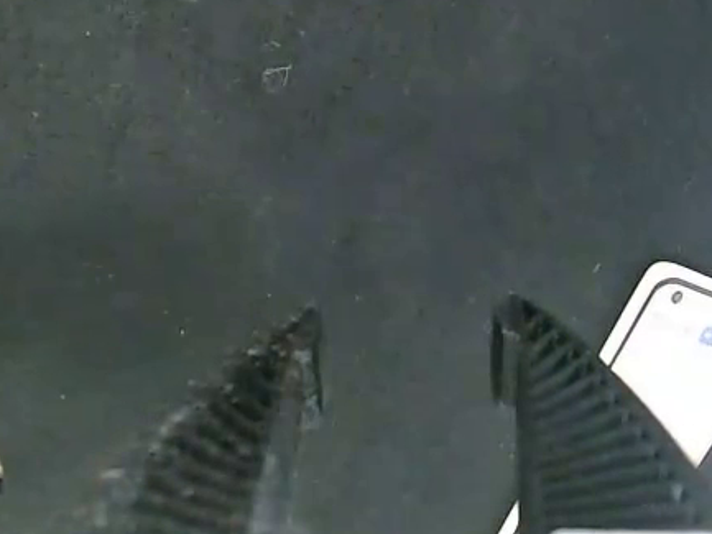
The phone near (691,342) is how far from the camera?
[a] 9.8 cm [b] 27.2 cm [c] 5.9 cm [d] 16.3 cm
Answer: b
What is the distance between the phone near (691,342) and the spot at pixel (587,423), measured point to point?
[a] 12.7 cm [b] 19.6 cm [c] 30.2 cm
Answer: b
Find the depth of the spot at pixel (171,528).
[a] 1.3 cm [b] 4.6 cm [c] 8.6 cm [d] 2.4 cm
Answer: c
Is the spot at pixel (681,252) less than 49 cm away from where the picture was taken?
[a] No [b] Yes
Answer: b
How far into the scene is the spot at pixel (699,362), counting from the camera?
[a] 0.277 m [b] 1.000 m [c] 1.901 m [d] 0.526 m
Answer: a
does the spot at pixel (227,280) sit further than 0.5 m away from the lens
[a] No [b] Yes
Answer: a
